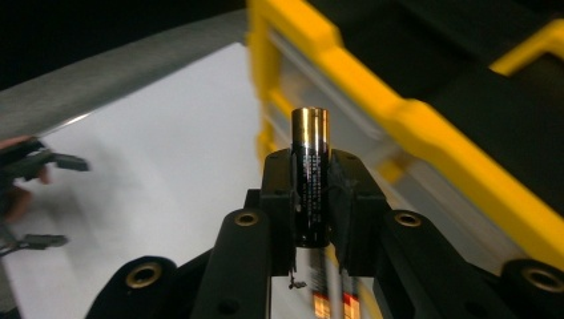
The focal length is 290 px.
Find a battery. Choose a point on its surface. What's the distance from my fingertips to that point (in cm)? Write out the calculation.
Where the fingertips would meet: pixel (304, 176), depth ≈ 11.2 cm
Battery: pixel (310, 117), depth ≈ 9.4 cm
Forward = object depth − fingertip depth = 9.4 − 11.2 = -1.8 cm
Right of the fingertips ≈ 0.1 cm
Down from the fingertips ≈ -2.0 cm
Distance = √(forward² + right² + down²) = √((-1.8)² + 0.1² + (-2.0)²) = 2.7 cm
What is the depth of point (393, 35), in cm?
17.5
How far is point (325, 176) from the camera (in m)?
0.098
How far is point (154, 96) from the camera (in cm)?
53.5
